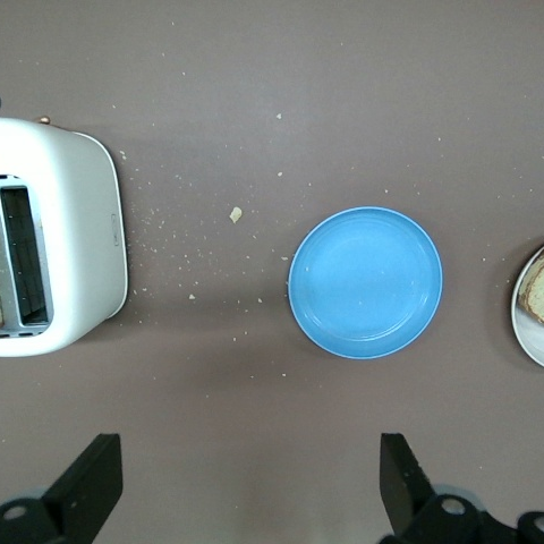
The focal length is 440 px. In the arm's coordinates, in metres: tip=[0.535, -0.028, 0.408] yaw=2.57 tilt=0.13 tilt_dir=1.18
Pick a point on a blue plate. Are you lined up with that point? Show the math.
Blue plate: pixel (365, 274)
Spot straight below the gripper: (264, 256)
Error right in the picture ≈ 0.132 m
Error up in the picture ≈ -0.027 m
Picture right, in the arm's axes = (cos(yaw), sin(yaw)) = (cos(2.57), sin(2.57)) = (-0.841, 0.541)
Picture up, in the arm's axes = (-sin(yaw), cos(yaw)) = (-0.541, -0.841)
Move = error right * picture right + error up * picture up = 0.132 * (-0.841, 0.541) + (-0.027) * (-0.541, -0.841) = (-0.096, 0.094) m
Goal = tip + move = (0.535, -0.028) + (-0.096, 0.094) = (0.439, 0.066) m
Length of the move = sqrt((-0.096)^2 + 0.094^2) = 0.134 m
Lined up (within 0.02 m)? 0.134 >= 0.02, so no
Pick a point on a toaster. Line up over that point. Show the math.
Toaster: pixel (43, 180)
Spot straight below the gripper: (264, 256)
Error right in the picture ≈ -0.194 m
Error up in the picture ≈ 0.101 m
Picture right, in the arm's axes = (cos(yaw), sin(yaw)) = (cos(2.57), sin(2.57)) = (-0.841, 0.541)
Picture up, in the arm's axes = (-sin(yaw), cos(yaw)) = (-0.541, -0.841)
Move = error right * picture right + error up * picture up = -0.194 * (-0.841, 0.541) + 0.101 * (-0.541, -0.841) = (0.109, -0.190) m
Goal = tip + move = (0.535, -0.028) + (0.109, -0.190) = (0.644, -0.218) m
Length of the move = sqrt(0.109^2 + (-0.190)^2) = 0.219 m
Lined up already (within 0.02 m)? 0.219 >= 0.02, so no
